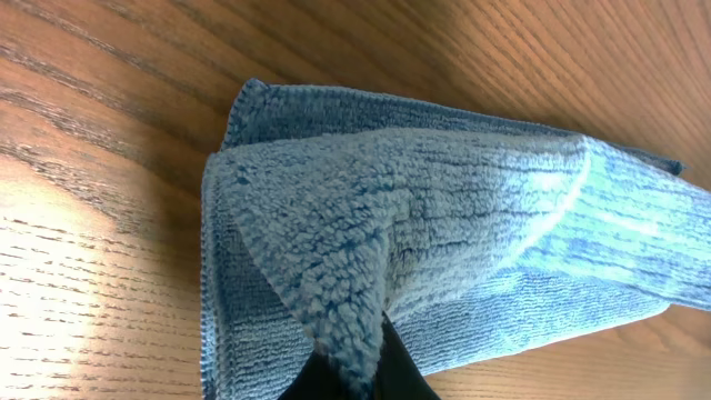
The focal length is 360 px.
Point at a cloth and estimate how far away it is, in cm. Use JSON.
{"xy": [512, 231], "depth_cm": 14.1}
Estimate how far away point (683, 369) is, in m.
0.363
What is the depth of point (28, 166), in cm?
9.3
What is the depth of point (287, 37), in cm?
11.6
